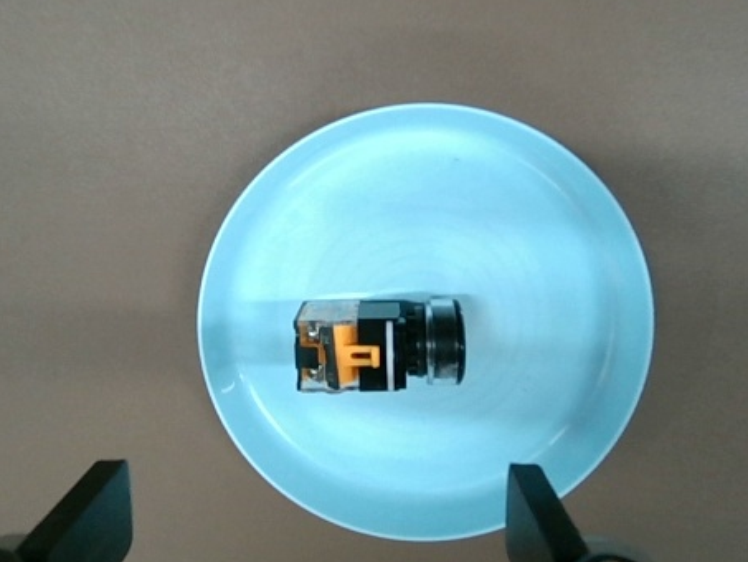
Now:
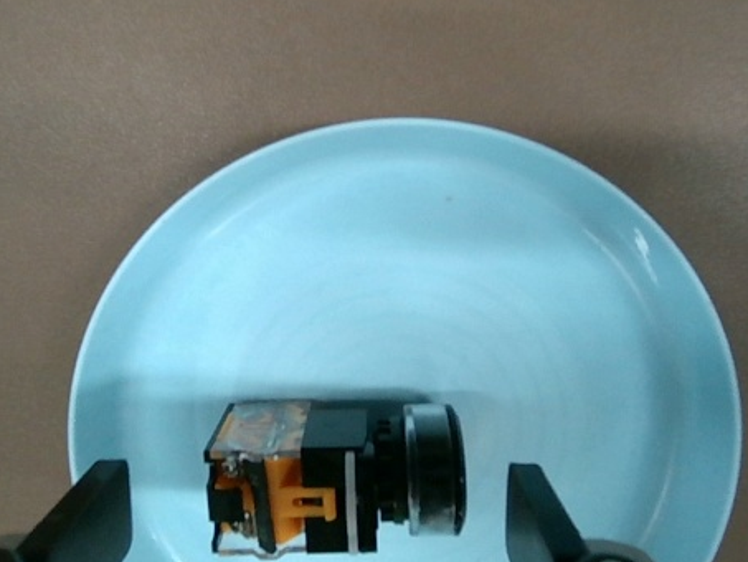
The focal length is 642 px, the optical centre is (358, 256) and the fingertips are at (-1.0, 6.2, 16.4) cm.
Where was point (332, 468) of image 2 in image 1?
[377, 332]
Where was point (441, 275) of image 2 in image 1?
[451, 213]
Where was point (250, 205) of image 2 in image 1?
[320, 163]
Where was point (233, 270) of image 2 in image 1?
[308, 208]
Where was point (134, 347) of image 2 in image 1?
[240, 263]
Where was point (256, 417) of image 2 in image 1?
[324, 306]
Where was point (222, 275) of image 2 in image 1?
[299, 211]
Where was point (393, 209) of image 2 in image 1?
[419, 166]
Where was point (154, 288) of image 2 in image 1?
[254, 220]
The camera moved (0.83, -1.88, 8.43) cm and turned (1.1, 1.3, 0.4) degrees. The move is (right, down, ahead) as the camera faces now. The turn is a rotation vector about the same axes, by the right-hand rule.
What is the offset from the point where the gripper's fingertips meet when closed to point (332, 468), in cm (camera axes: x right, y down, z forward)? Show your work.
Same point in image 1: (377, 332)
Lens distortion: small
Without the rotation = (377, 332) rotated by (-1.1, -1.3, -0.4) degrees = (363, 344)
Shift in y = 344 − 468 = -124 px
Pixels from centre = 344 − 256 = 88 px
Depth = (focal length × move down − pixels from centre × move ahead) / shift = (642 × (-1.88) − 88 × 8.43) / (-124) = (-1206.96 − 741.84) / (-124) = -1948.8 / (-124) = 15.7 cm
Right of the camera = (x − centre x) × depth / focal length = (332 − 358) × 15.7 / 642 = -0.6 cm
Down from the camera = (y − centre y) × depth / focal length = (468 − 256) × 15.7 / 642 = 5.2 cm
From the fingertips = (right, down, depth) − fingertips = (-0.6, 5.2, 15.7) − (-1.0, 6.2, 16.4) = (0.4, -1.0, -0.7) cm
Between the fingers? maybe
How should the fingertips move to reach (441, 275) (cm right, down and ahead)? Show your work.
Same point in image 1: (451, 213)
Lens distortion: small
Without the rotation = (451, 213) rotated by (-1.1, -1.3, -0.4) degrees = (436, 225)
Shift in y = 225 − 275 = -50 px
Pixels from centre = 225 − 256 = -31 px
Depth = (focal length × move down − pixels from centre × move ahead) / shift = (642 × (-1.88) − (-31) × 8.43) / (-50) = (-1206.96 − (-261.33)) / (-50) = -945.63 / (-50) = 18.9 cm
Right of the camera = (x − centre x) × depth / focal length = (441 − 358) × 18.9 / 642 = 2.4 cm
Down from the camera = (y − centre y) × depth / focal length = (275 − 256) × 18.9 / 642 = 0.6 cm
From the fingertips = (right, down, depth) − fingertips = (2.4, 0.6, 18.9) − (-1.0, 6.2, 16.4) = (3.4, -5.6, 2.5) cm
Between the fingers? no
